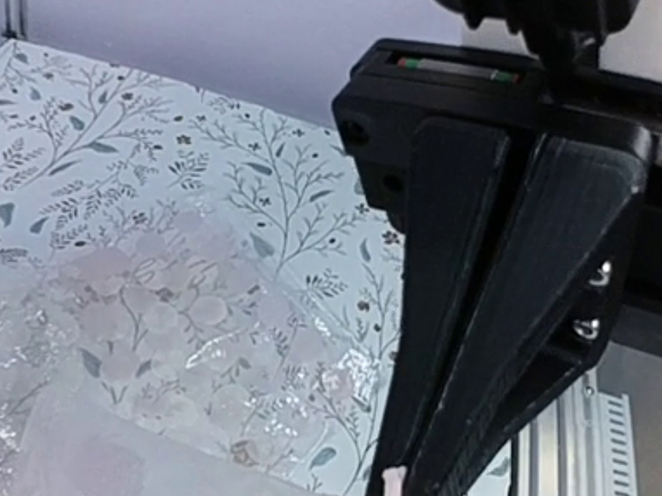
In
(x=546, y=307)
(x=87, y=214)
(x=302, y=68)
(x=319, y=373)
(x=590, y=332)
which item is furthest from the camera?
(x=302, y=68)

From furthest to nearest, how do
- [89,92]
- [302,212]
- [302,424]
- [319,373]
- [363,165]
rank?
[89,92] > [302,212] > [319,373] > [302,424] > [363,165]

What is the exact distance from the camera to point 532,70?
0.396 ft

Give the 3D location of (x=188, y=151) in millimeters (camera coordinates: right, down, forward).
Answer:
(-154, -104, 620)

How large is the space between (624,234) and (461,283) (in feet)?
0.109

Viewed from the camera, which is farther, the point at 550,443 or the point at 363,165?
the point at 550,443

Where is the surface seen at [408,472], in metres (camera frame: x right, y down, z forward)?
(0.013, 0.038, 0.095)

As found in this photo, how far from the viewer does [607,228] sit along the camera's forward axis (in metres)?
0.095

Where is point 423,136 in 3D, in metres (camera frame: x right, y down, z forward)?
(0.018, -0.022, 0.115)

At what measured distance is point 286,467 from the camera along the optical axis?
1.361 ft

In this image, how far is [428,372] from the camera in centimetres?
9.8

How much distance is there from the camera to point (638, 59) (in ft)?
0.362

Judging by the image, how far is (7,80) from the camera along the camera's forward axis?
0.638 meters

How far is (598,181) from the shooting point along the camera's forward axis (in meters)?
0.097

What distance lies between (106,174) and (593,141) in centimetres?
54.7

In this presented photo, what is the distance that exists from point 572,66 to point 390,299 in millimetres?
440

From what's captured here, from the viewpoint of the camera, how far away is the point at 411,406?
9.8cm

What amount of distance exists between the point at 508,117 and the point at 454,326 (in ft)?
0.141

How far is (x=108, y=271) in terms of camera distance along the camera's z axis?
480mm

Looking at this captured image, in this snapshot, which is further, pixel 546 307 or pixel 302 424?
pixel 302 424

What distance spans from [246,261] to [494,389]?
45.4cm

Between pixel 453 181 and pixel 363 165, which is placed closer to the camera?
pixel 453 181

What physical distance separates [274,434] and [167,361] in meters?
0.102
